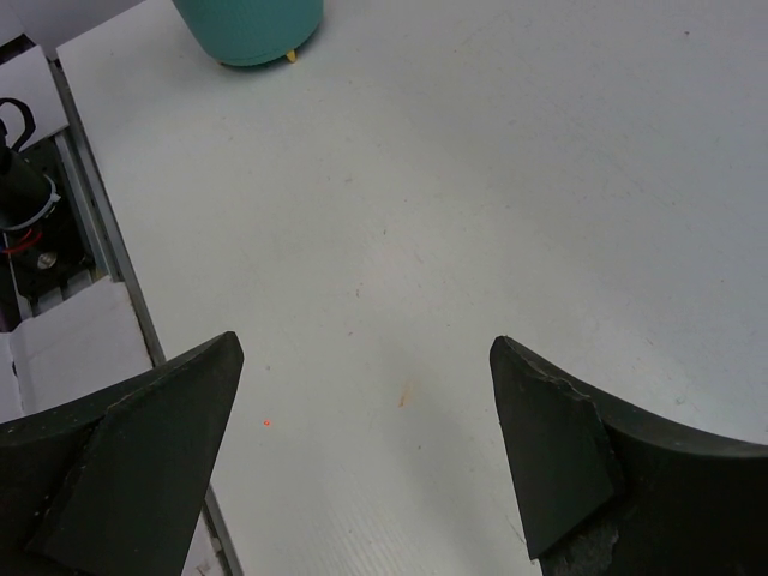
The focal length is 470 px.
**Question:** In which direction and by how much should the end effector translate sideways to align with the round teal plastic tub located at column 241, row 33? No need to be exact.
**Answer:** Left 14 cm

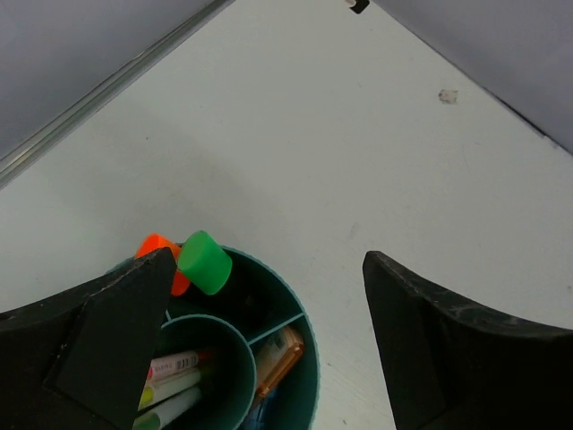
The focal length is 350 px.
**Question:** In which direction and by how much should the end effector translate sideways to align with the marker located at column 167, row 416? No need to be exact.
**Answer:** Left 5 cm

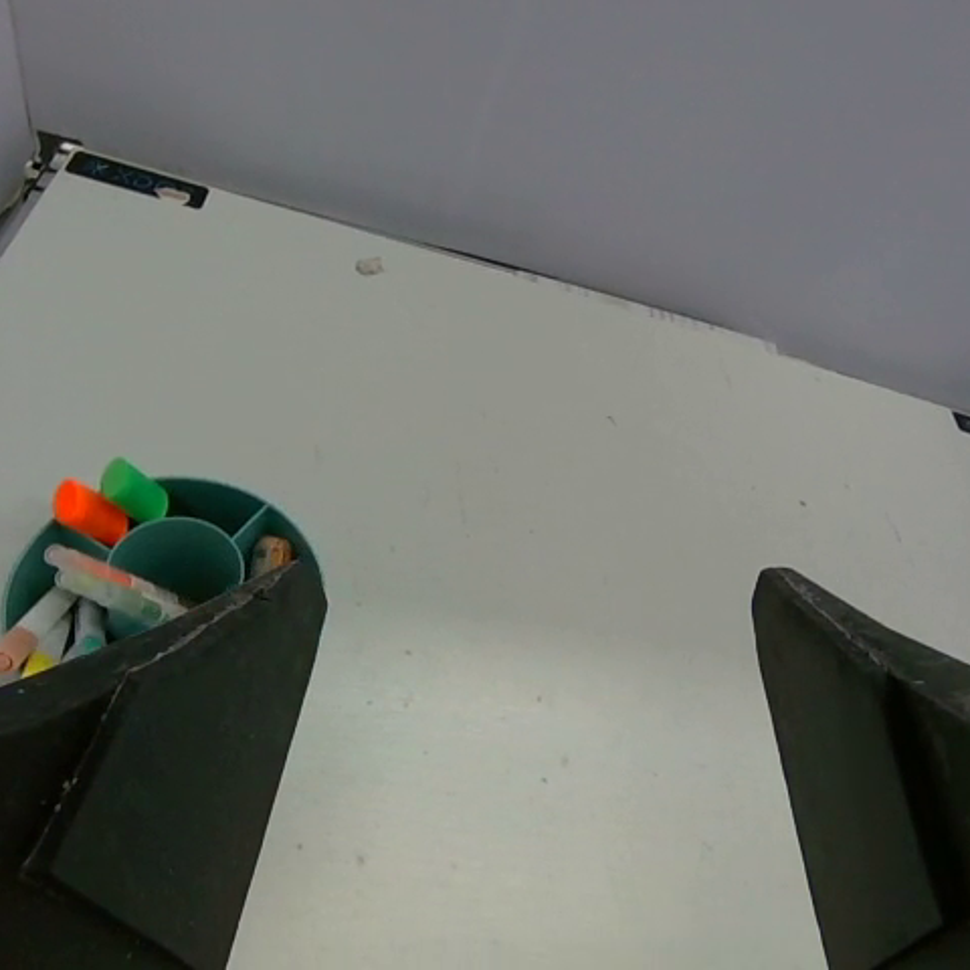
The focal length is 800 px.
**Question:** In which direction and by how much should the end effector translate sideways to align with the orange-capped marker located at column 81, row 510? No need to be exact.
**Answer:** Left 24 cm

